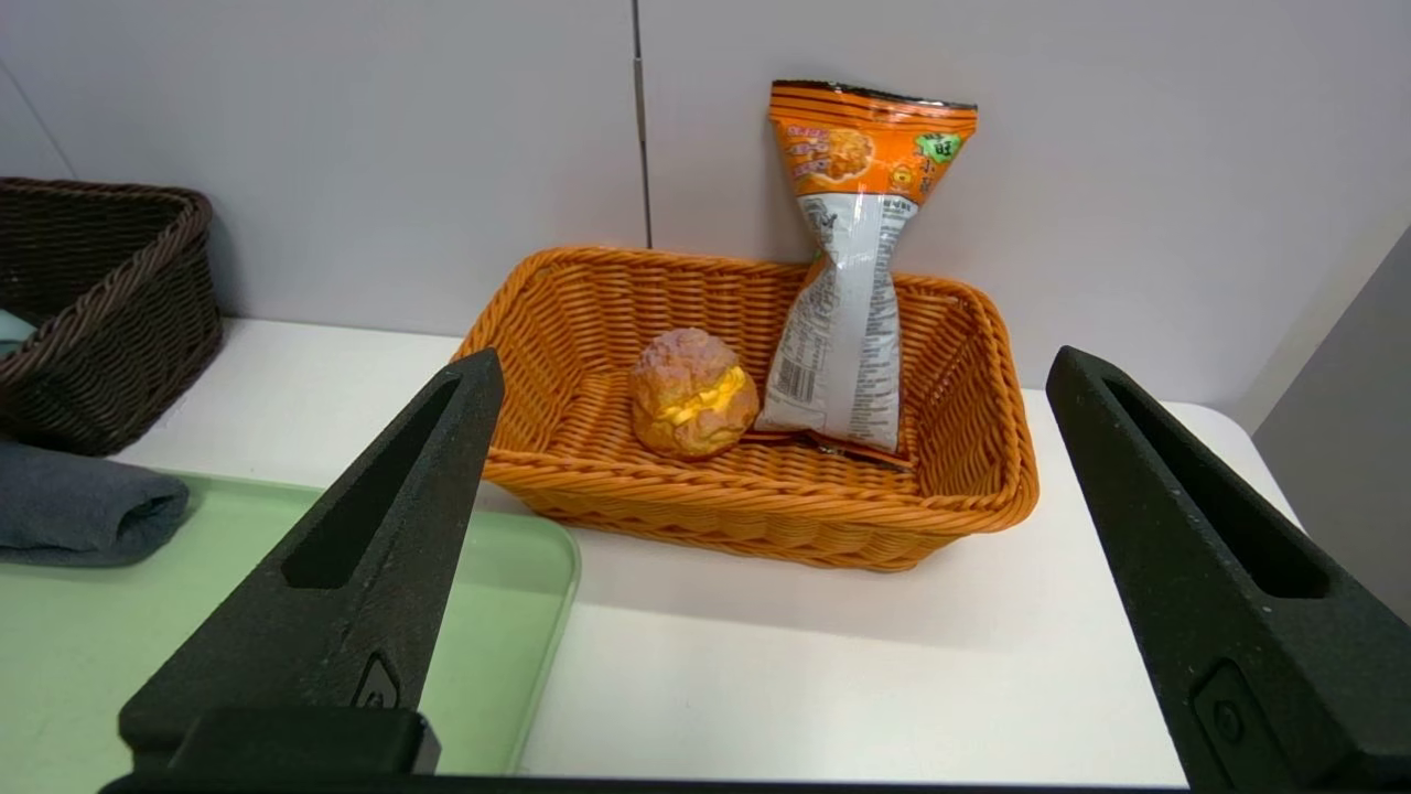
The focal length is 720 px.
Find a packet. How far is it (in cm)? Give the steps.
Location: (869, 141)
Opposite edges: (822, 435), (876, 92)
Apparent size = √((876 − 822)² + (435 − 92)²) = 347 px
Physical size ≈ 18.7 cm
Distance = focal length × physical size ÷ apparent size = 720 × 18.7 ÷ 347 = 38.8 cm
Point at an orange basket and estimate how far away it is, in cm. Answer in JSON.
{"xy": [776, 500], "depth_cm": 31.1}
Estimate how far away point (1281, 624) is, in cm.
6.7
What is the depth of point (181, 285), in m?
0.464
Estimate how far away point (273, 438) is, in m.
0.463
